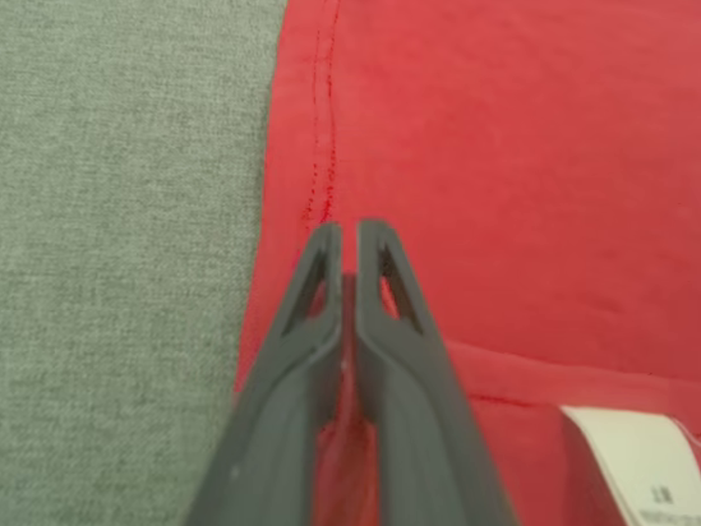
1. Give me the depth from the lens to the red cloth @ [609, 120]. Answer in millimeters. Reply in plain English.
In camera coordinates, the red cloth @ [609, 120] has a depth of 209 millimeters.
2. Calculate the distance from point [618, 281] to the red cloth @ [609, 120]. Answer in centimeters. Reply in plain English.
Straight-line distance, point [618, 281] to the red cloth @ [609, 120]: 6.7 centimeters.
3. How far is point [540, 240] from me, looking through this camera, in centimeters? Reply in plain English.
The z-distance from the camera to point [540, 240] is 17.5 centimeters.
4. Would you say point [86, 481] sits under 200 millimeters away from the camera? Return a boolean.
True
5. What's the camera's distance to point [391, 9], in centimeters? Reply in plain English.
Point [391, 9] has a depth from the camera of 21.0 centimeters.
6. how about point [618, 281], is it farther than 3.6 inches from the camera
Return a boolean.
True
